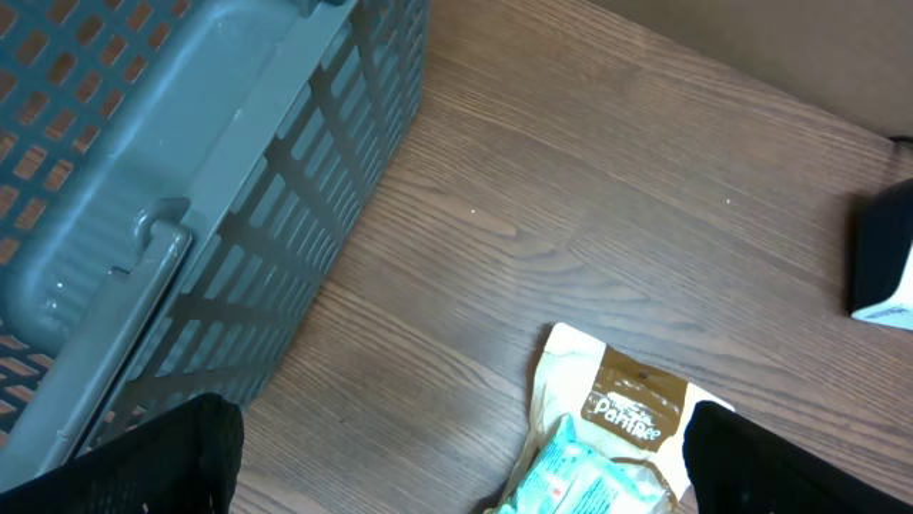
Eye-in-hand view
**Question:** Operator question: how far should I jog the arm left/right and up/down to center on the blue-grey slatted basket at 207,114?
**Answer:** Needs 0.229 m left and 0.005 m up to point at the blue-grey slatted basket.

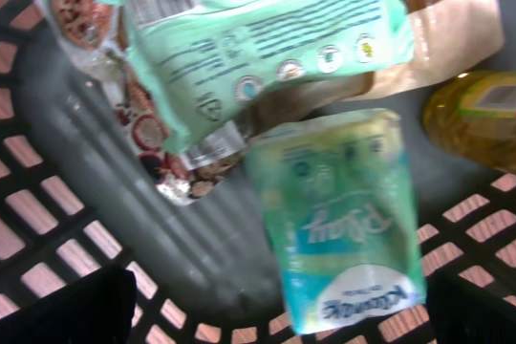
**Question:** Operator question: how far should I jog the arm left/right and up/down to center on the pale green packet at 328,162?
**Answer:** Needs 0.017 m right and 0.032 m up to point at the pale green packet at 328,162.

